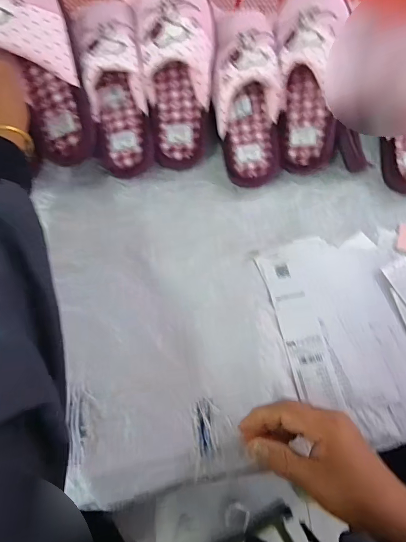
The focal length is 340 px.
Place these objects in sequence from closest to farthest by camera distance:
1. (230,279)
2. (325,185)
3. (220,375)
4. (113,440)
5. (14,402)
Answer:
(14,402) < (113,440) < (220,375) < (230,279) < (325,185)

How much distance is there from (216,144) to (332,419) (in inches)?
14.85

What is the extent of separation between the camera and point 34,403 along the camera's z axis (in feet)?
0.661

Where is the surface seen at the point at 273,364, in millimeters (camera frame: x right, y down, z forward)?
(80, 106, 397)

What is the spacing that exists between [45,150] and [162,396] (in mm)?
333

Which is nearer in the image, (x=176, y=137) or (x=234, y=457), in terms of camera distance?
(x=234, y=457)

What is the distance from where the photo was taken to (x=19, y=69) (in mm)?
403

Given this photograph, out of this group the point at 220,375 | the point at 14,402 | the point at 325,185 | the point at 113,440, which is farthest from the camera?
the point at 325,185

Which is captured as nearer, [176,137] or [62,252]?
[62,252]

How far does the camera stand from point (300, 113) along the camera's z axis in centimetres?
47.8

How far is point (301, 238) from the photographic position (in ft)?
1.530

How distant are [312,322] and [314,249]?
10.1cm

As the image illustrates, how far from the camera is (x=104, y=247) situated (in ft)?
1.420

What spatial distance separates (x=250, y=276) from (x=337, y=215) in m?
0.165

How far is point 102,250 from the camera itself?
43.0 centimetres

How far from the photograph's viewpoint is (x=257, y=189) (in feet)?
1.616

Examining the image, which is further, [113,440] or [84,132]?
[84,132]

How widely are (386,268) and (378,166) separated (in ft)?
0.580

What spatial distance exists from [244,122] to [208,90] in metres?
0.068

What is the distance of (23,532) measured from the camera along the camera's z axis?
7.07 inches

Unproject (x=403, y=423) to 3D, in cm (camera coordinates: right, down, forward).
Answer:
(21.9, 16.7, 38.9)

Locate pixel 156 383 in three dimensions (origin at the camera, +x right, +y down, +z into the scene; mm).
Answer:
(-51, 123, 377)

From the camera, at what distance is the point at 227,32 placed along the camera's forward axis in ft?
1.507
